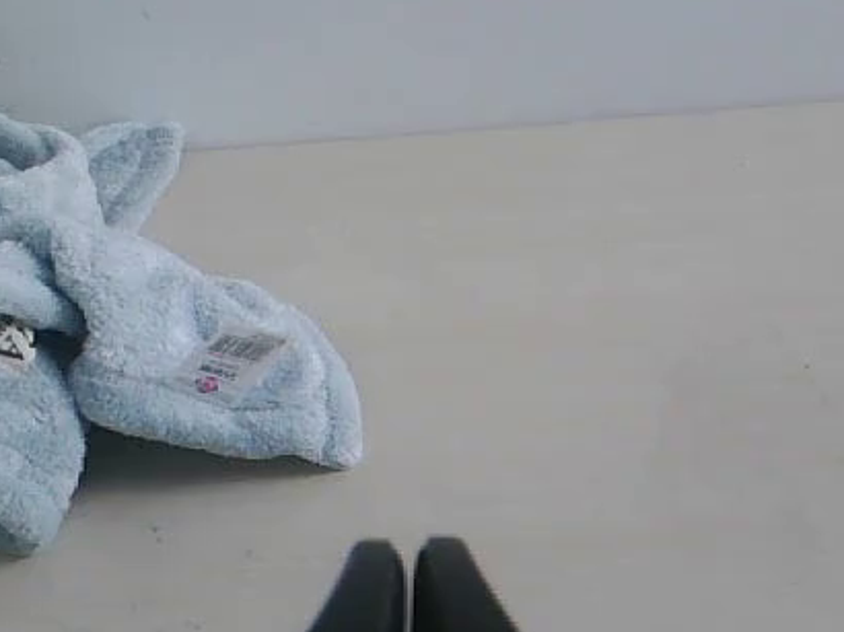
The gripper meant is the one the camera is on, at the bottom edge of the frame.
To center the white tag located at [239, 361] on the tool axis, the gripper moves 6.5 cm left and 7.1 cm down.
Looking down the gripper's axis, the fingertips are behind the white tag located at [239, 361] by 26.1 cm.
